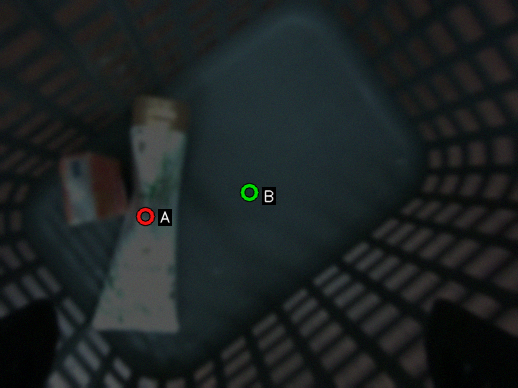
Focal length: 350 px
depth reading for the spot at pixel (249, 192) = 0.348 m
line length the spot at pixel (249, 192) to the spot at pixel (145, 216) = 0.108 m
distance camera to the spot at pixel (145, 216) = 0.284 m
